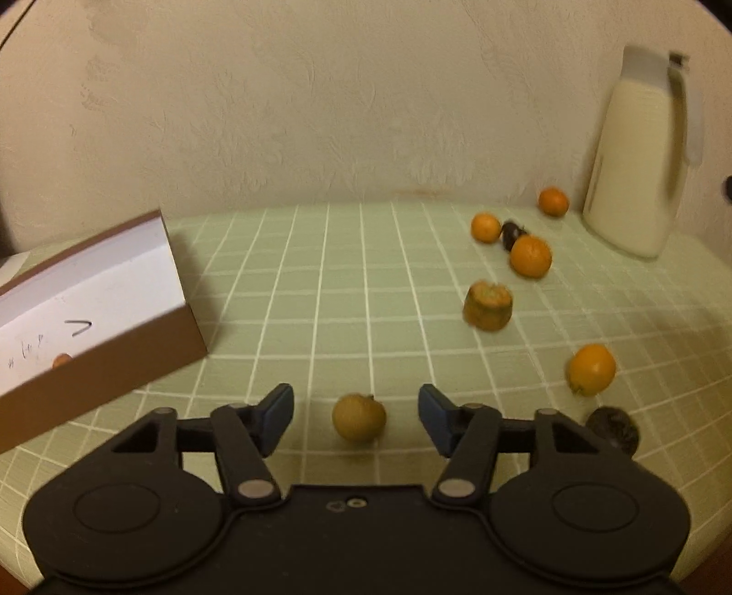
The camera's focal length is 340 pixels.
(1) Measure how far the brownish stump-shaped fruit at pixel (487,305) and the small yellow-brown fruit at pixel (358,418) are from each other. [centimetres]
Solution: 12.2
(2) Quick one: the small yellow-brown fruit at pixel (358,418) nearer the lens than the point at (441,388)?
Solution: yes
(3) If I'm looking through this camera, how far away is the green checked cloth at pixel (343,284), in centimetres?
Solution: 27.8
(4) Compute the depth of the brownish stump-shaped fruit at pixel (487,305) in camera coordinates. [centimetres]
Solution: 22.2
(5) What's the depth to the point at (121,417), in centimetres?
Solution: 17.5
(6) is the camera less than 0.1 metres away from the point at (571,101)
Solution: no
